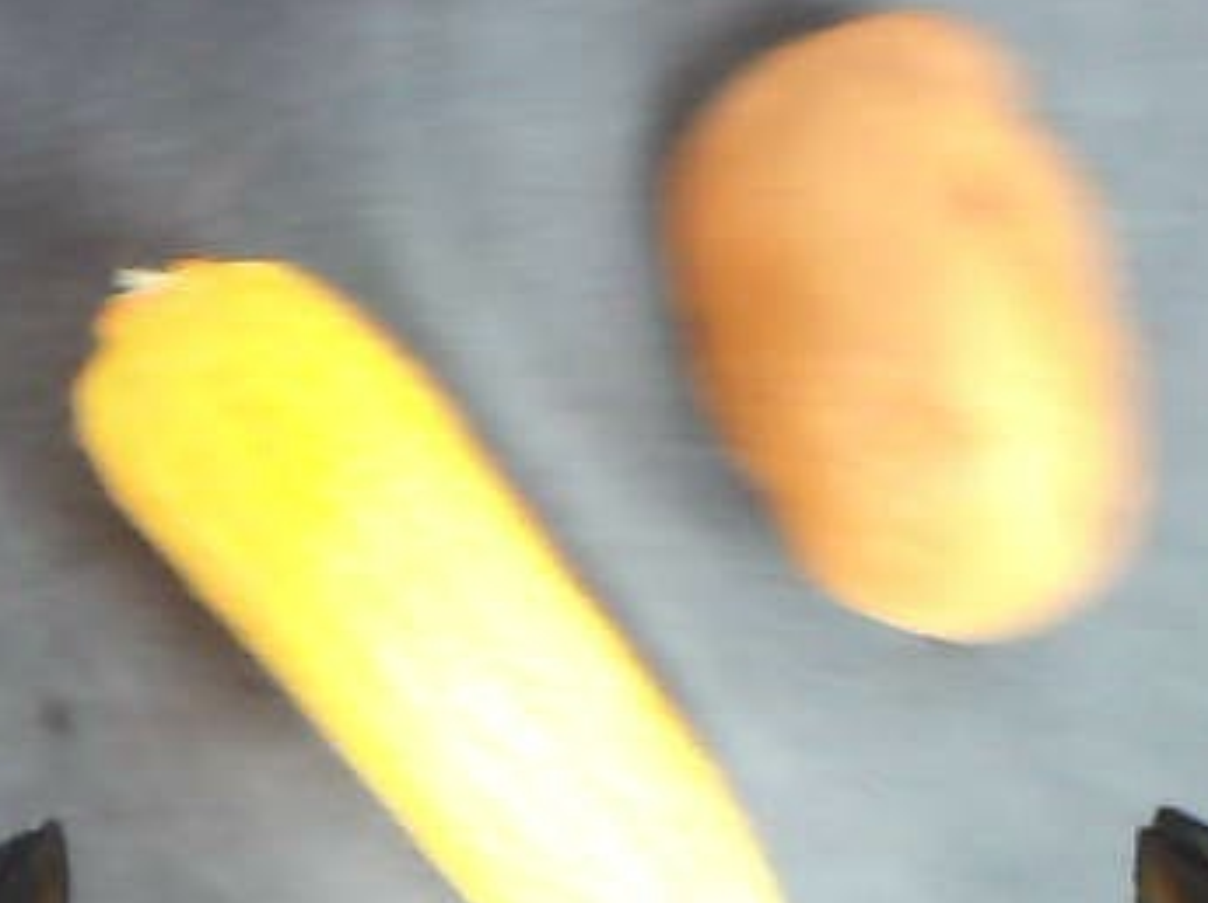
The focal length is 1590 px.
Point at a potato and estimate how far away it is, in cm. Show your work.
Location: (901, 320)
Endpoints: (826, 29), (994, 639)
Size in the image = √((994 − 826)² + (639 − 29)²) = 633 px
True size ≈ 9.4 cm
Distance from the camera = focal length × true size ÷ size in the image = 1590 × 9.4 ÷ 633 = 23.6 cm
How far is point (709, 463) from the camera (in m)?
0.265
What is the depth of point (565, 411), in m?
0.257
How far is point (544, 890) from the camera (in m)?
0.214
